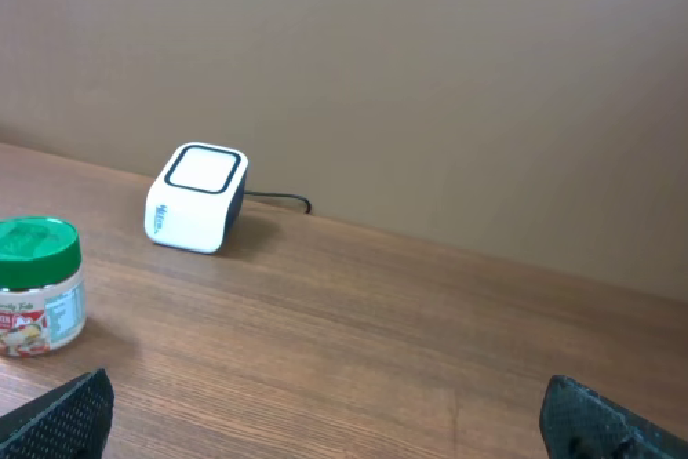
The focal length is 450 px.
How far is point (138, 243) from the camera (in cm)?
49.2
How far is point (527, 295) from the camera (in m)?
0.54
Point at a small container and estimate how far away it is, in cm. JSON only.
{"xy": [25, 255], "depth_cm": 29.5}
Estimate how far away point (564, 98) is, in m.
0.53
